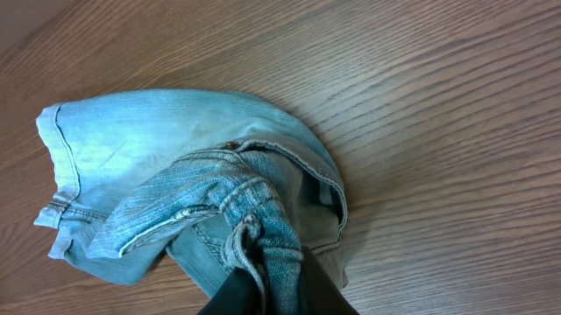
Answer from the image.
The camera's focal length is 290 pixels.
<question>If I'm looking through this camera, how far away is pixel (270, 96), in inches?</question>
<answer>12.8 inches.</answer>
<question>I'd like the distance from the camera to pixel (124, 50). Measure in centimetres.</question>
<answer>37.9 centimetres.</answer>
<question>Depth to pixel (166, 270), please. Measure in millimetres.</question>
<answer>386 millimetres.</answer>
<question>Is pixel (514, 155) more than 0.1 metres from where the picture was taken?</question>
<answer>Yes.</answer>
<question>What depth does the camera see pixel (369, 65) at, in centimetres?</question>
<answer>29.1 centimetres.</answer>
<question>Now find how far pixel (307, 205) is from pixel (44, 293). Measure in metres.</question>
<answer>0.480 metres.</answer>
